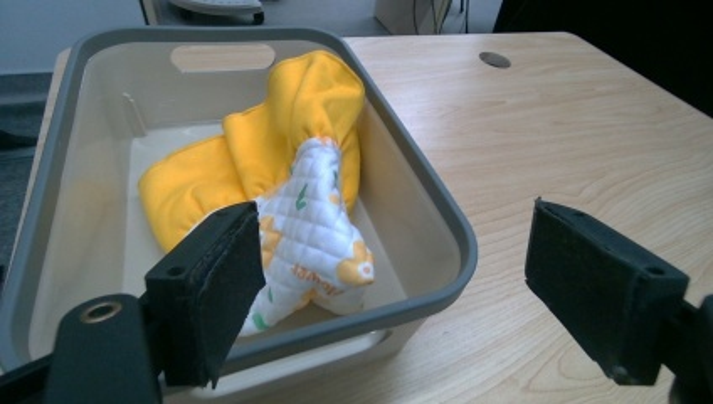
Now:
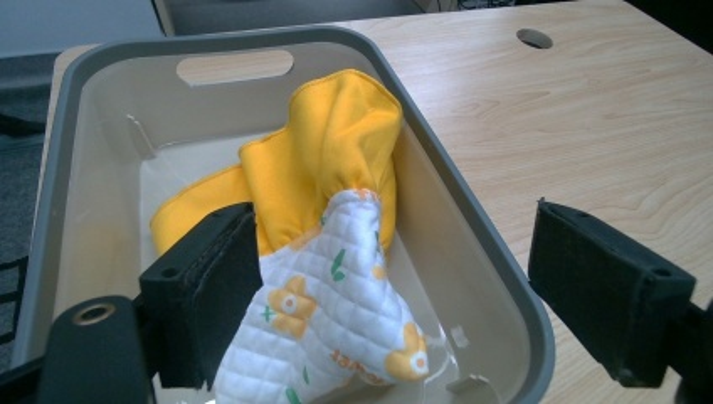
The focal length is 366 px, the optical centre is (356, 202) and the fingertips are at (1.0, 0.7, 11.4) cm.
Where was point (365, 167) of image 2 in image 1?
[328, 122]
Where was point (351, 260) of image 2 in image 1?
[312, 191]
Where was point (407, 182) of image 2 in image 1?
[370, 154]
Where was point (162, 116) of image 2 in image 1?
[154, 98]
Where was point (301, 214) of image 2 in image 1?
[274, 170]
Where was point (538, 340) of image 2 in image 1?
[465, 250]
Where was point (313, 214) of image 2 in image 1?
[284, 169]
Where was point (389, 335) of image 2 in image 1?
[340, 247]
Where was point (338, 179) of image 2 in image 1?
[305, 130]
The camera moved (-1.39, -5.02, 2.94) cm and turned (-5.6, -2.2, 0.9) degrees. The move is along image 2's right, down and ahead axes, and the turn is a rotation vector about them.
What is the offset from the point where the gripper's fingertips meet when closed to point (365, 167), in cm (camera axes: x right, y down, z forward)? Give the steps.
Same point in image 1: (328, 122)
Lens distortion: small
Corrected for the turn = (328, 122) rotated by (5.6, 2.2, -0.9) degrees = (340, 84)
Shift in y = 84 - 167 = -83 px
Pixels from centre = 84 - 202 = -118 px
Depth = (focal length × move down - pixels from centre × move ahead) / shift = (366 × (-5.02) - (-118) × 2.94) / (-83) = (-1837.32 - (-346.92)) / (-83) = -1490.4 / (-83) = 18.0 cm
Right of the camera = (x - centre x) × depth / focal length = (365 - 356) × 18.0 / 366 = 0.4 cm
Down from the camera = (y - centre y) × depth / focal length = (167 - 202) × 18.0 / 366 = -1.7 cm
Offset = (right, down, depth) - fingertips = (0.4, -1.7, 18.0) - (1.0, 0.7, 11.4) = (-0.6, -2.4, 6.6) cm
Between the fingers? no
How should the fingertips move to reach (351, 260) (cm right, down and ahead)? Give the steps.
Same point in image 1: (312, 191)
Lens distortion: small
Corrected for the turn = (312, 191) rotated by (5.6, 2.2, -0.9) degrees = (325, 156)
Shift in y = 156 - 260 = -104 px
Pixels from centre = 156 - 202 = -46 px
Depth = (focal length × move down - pixels from centre × move ahead) / shift = (366 × (-5.02) - (-46) × 2.94) / (-104) = (-1837.32 - (-135.24)) / (-104) = -1702.08 / (-104) = 16.4 cm
Right of the camera = (x - centre x) × depth / focal length = (351 - 356) × 16.4 / 366 = -0.2 cm
Down from the camera = (y - centre y) × depth / focal length = (260 - 202) × 16.4 / 366 = 2.6 cm
Offset = (right, down, depth) - fingertips = (-0.2, 2.6, 16.4) - (1.0, 0.7, 11.4) = (-1.2, 1.9, 5.0) cm
Between the fingers? no
